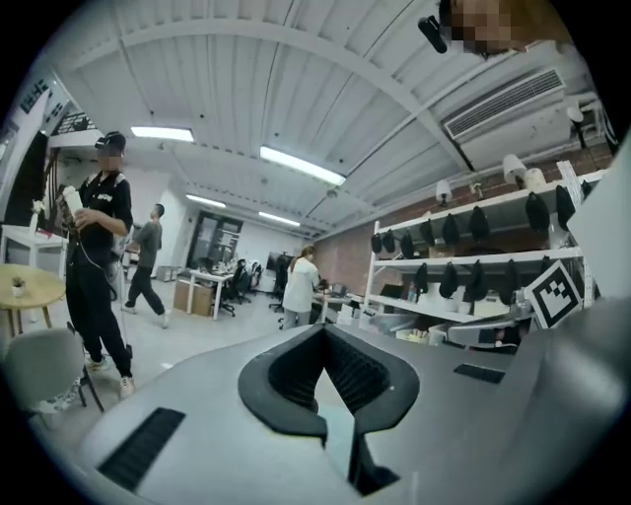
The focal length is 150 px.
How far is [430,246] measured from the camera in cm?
111.6

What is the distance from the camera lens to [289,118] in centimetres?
143.4

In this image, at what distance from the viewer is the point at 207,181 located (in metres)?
3.101

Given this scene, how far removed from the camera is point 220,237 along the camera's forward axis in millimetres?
4482

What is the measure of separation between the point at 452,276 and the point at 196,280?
3.774m

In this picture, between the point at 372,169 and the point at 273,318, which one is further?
the point at 273,318

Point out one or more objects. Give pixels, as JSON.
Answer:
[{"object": "tablecloth", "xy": [335, 425]}]

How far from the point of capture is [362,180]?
7.922 ft

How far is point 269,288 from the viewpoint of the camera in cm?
504.7

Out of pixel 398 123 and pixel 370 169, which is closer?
pixel 398 123

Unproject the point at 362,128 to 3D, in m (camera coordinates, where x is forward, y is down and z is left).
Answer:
(1.433, -1.450, -0.498)

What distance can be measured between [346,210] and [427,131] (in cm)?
252.2

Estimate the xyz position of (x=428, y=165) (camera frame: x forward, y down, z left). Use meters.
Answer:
(1.654, -1.215, -1.523)

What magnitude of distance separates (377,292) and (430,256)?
56.18 inches

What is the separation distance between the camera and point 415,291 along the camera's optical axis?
4.616 feet

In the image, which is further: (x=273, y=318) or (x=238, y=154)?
(x=273, y=318)

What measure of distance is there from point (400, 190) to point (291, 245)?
372.1 cm

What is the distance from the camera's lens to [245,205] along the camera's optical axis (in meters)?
3.923
